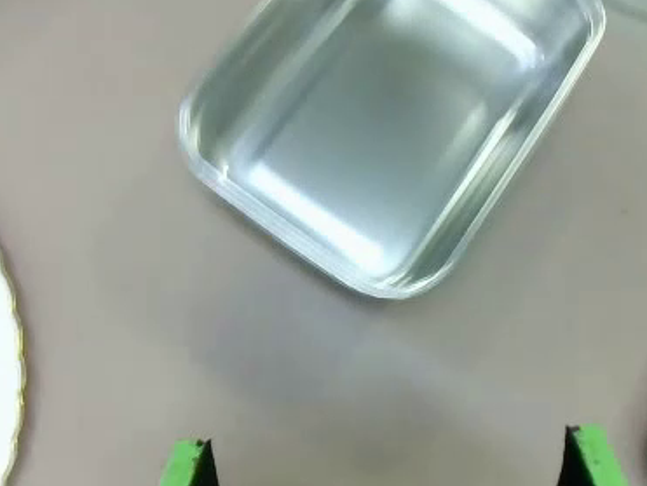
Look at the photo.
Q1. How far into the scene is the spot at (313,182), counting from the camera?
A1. 297 millimeters

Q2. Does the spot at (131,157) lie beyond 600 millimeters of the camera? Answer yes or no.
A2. no

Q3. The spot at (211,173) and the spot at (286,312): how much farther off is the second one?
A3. 47 millimeters

